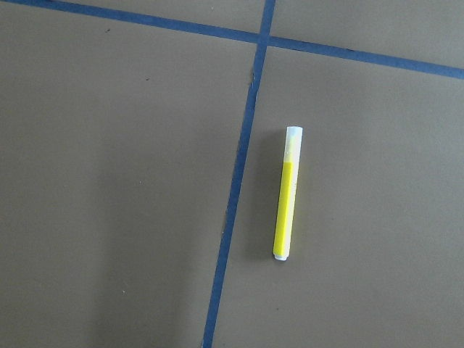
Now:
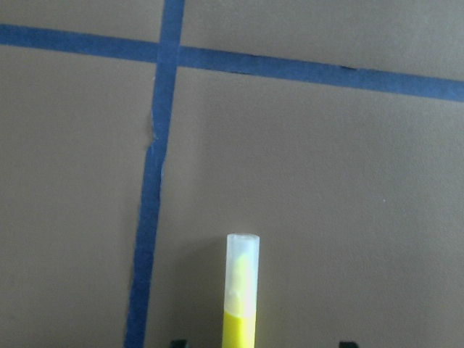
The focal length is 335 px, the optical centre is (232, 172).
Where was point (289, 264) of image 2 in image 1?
[315, 145]
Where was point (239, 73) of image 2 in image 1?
[296, 50]
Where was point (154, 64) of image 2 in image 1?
[256, 44]
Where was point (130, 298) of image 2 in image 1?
[237, 156]
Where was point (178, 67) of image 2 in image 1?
[267, 46]
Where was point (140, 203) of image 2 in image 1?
[245, 110]
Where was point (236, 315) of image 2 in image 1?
[289, 161]
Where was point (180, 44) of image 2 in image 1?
[269, 35]
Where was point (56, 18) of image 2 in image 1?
[210, 20]
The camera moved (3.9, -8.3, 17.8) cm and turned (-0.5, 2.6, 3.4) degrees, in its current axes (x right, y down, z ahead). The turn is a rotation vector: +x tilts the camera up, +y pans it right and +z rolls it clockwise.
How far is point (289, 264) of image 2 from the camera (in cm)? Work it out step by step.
Same point in image 1: (315, 145)
Lens distortion: small
Without the rotation = (315, 145) rotated by (0.5, -2.6, -3.4) degrees = (297, 138)
Disparity in y = 138 - 264 = -126 px
Pixels from centre = 138 - 172 = -34 px
Depth = (focal length × move down - pixels from centre × move ahead) / disparity = (335 × (-8.3) - (-34) × 17.8) / (-126) = (-2780.5 - (-605.2)) / (-126) = -2175.3 / (-126) = 17.3 cm
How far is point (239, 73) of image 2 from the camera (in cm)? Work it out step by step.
Same point in image 1: (296, 50)
Lens distortion: small
Without the rotation = (296, 50) rotated by (0.5, -2.6, -3.4) degrees = (273, 44)
Disparity in x = 273 - 239 = 34 px
Pixels from centre = 273 - 232 = 41 px
Depth = (focal length × move right - pixels from centre × move ahead) / disparity = (335 × 3.9 - 41 × 17.8) / 34 = (1306.5 - 729.8) / 34 = 576.7 / 34 = 17.0 cm
